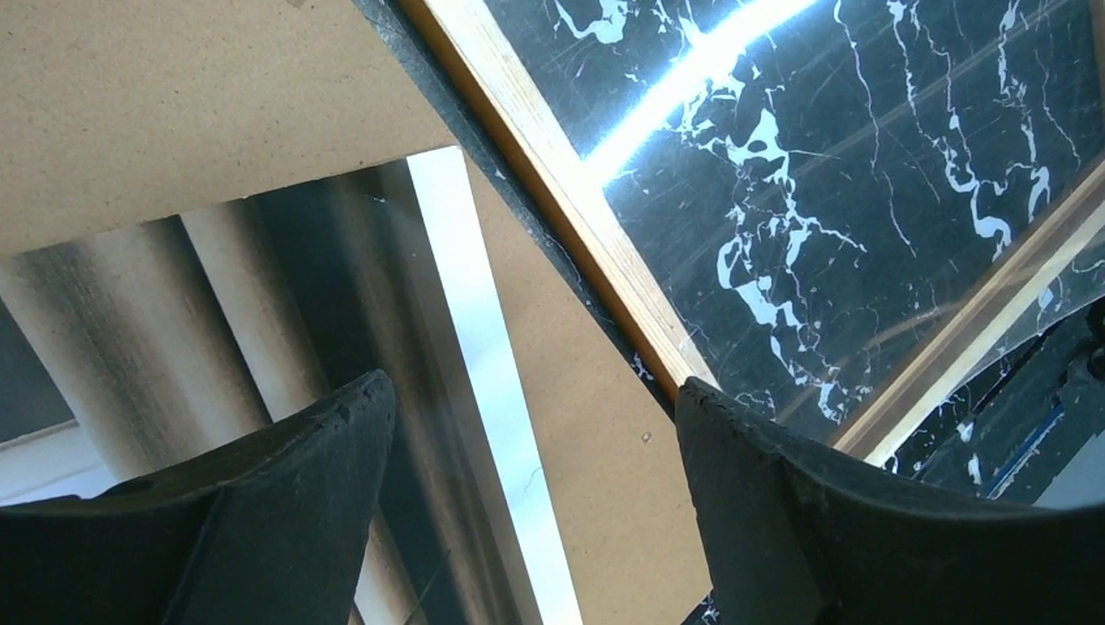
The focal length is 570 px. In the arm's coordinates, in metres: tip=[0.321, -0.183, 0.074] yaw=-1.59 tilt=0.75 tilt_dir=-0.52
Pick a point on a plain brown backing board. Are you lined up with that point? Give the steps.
Plain brown backing board: pixel (185, 104)
Going straight down, the gripper lands at: (473, 337)
Gap right in the image ≈ -0.077 m
Gap up in the image ≈ 0.072 m
Image right, in the arm's axes = (cos(yaw), sin(yaw)) = (cos(-1.59), sin(-1.59)) = (-0.019, -1.000)
Image up, in the arm's axes = (-sin(yaw), cos(yaw)) = (1.000, -0.019)
Move = gap right × image right + gap up × image up = -0.077 × (-0.019, -1.000) + 0.072 × (1.000, -0.019) = (0.073, 0.076) m
Target = tip + move = (0.321, -0.183) + (0.073, 0.076) = (0.394, -0.107) m
Length of the move = √(0.073² + 0.076²) = 0.105 m
Lined up (within 0.02 m)? 0.105 ≥ 0.02, so no
